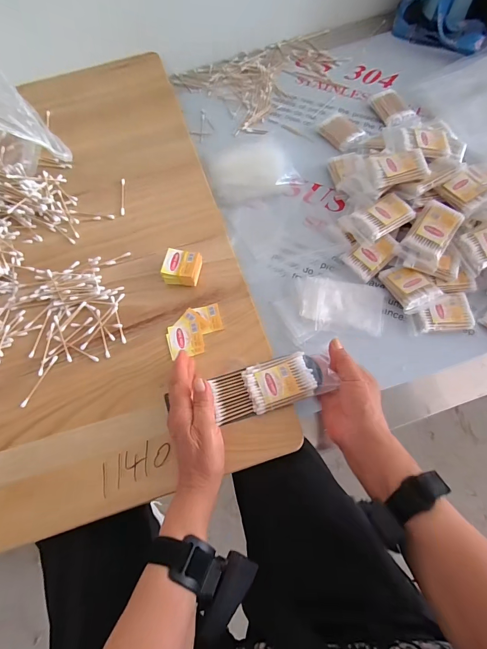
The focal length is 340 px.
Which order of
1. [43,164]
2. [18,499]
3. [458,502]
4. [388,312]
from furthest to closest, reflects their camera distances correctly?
1. [458,502]
2. [43,164]
3. [388,312]
4. [18,499]

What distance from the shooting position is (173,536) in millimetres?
292

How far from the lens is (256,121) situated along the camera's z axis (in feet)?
2.196

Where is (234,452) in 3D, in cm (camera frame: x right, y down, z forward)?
(-1.0, 14.8, 39.1)

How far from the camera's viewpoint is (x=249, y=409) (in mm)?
405

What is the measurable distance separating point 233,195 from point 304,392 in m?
0.356

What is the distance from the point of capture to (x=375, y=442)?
325 mm

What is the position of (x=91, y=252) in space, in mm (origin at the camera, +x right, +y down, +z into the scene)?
(-221, -104, 510)

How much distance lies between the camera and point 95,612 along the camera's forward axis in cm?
35.3

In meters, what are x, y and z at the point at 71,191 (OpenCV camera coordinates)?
(-0.269, -0.208, 0.556)

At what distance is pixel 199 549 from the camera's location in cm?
28.7

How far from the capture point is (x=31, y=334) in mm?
461

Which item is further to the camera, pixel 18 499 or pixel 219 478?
pixel 18 499

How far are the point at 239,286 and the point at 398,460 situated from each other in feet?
0.942

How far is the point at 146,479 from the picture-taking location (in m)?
0.383

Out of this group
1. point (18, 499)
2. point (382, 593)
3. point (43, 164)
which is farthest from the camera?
point (43, 164)

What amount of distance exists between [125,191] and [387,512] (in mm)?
546

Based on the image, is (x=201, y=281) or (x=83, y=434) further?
(x=201, y=281)

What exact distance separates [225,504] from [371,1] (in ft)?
3.200

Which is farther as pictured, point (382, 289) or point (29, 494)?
point (382, 289)

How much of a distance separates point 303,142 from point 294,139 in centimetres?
1.7

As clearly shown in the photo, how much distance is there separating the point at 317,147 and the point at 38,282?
51.2 cm

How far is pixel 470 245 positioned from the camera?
492 millimetres
